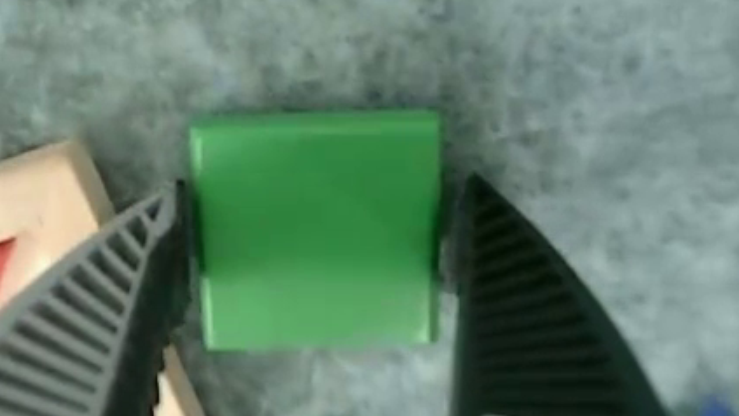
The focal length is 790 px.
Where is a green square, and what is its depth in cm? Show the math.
Position in the image: (317, 205)
Edges: (200, 233), (436, 225)
Span in the image = √((436 − 200)² + (233 − 225)²) = 236 px
Actual span ≈ 3.5 cm
Depth = focal length × actual span ÷ span in the image = 790 × 3.5 ÷ 236 = 11.7 cm
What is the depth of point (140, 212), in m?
0.111
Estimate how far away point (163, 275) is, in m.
0.105
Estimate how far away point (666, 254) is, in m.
0.122
